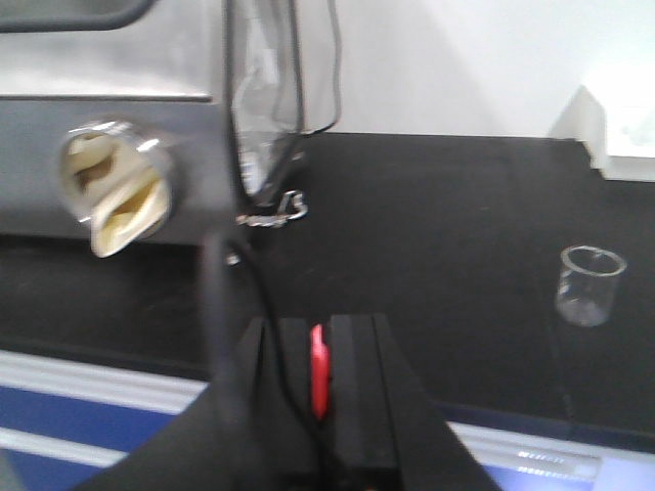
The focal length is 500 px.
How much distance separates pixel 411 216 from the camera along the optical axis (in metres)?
0.778

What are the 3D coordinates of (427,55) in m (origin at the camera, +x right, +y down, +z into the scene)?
(0.220, -0.337, 1.019)

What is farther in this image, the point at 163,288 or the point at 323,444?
the point at 163,288

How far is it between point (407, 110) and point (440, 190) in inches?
11.58

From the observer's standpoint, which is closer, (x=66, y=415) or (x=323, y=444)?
(x=323, y=444)

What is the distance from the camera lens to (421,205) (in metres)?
0.811

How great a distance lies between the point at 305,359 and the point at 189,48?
0.508m

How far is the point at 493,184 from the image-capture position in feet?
2.828

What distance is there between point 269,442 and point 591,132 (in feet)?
3.356

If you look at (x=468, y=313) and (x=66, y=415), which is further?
(x=66, y=415)

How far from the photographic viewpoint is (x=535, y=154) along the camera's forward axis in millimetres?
960

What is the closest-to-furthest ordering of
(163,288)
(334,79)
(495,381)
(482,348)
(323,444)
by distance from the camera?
(323,444)
(495,381)
(482,348)
(163,288)
(334,79)

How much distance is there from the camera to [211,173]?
61.5 centimetres

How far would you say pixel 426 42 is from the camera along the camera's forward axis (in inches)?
39.63

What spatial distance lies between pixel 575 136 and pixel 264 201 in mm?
682

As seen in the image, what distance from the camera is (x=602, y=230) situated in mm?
713

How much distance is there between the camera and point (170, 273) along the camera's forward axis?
67.2cm

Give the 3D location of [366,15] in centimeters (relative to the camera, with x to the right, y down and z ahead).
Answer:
(9.8, -41.2, 100.8)

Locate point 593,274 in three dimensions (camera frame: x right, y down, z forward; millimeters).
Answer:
(274, 51, 508)

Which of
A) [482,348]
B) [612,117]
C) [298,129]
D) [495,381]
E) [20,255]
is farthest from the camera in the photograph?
[298,129]

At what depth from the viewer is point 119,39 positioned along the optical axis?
55.0 centimetres

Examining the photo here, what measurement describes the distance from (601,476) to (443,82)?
776 millimetres
